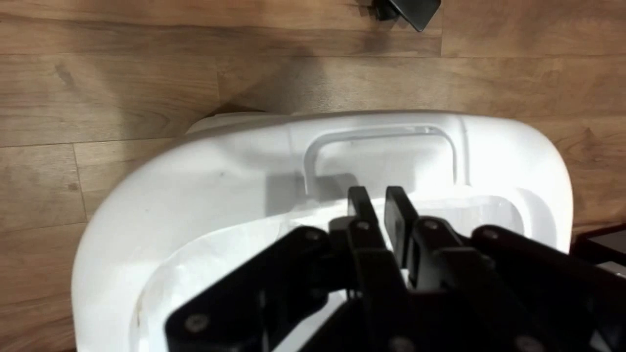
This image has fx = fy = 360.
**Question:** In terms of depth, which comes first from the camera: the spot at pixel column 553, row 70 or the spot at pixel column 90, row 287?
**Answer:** For the spot at pixel column 553, row 70 versus the spot at pixel column 90, row 287, closer to the camera is the spot at pixel column 90, row 287.

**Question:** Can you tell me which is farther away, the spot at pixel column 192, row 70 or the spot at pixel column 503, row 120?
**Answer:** In this photo, of the spot at pixel column 192, row 70 and the spot at pixel column 503, row 120, the more distant one is the spot at pixel column 192, row 70.

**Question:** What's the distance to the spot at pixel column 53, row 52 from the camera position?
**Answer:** Relative to the camera, the spot at pixel column 53, row 52 sits at a depth of 60.4 cm.

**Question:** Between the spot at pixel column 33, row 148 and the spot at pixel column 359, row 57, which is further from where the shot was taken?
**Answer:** In this photo, of the spot at pixel column 359, row 57 and the spot at pixel column 33, row 148, the more distant one is the spot at pixel column 359, row 57.

